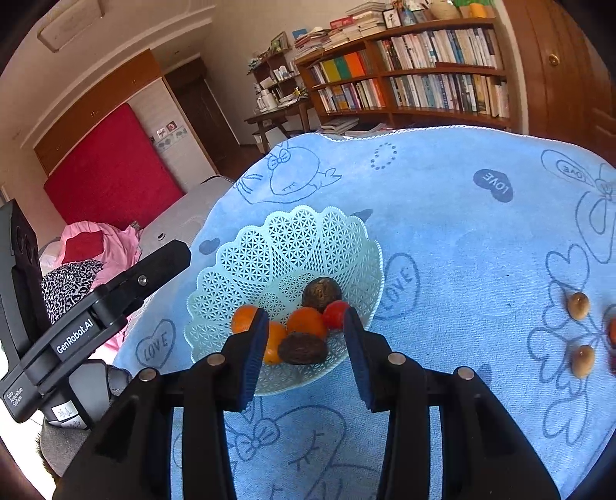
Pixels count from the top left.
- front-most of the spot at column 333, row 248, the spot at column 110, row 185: the spot at column 333, row 248
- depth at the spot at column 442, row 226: 248 mm
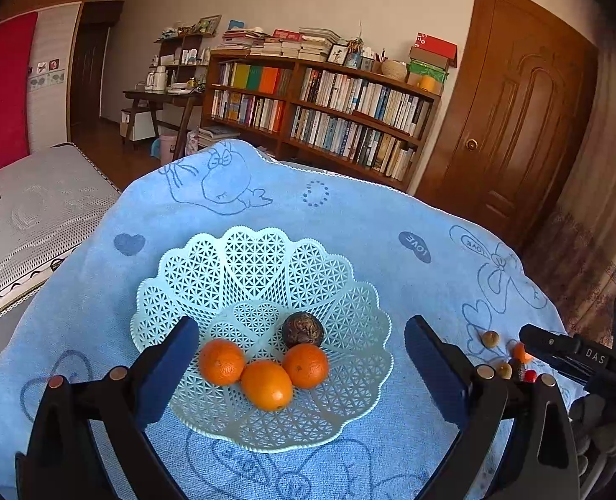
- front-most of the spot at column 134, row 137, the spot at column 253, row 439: the spot at column 253, row 439
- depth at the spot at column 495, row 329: 317 mm
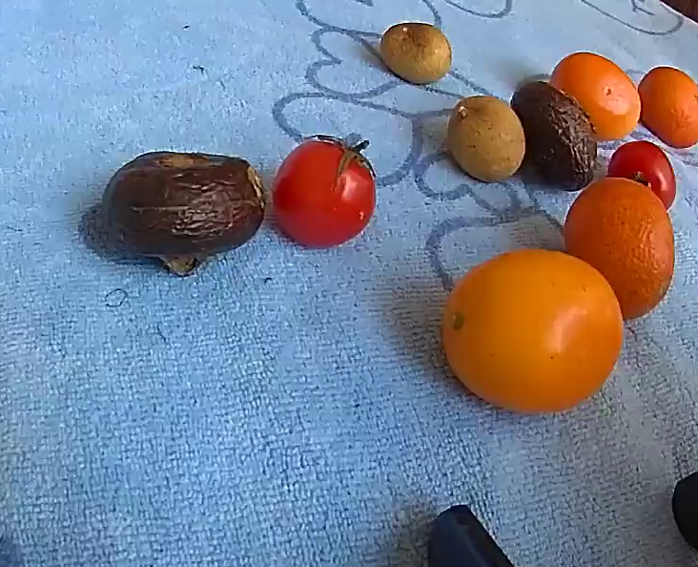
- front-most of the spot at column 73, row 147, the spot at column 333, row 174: the spot at column 333, row 174
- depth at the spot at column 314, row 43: 234 mm
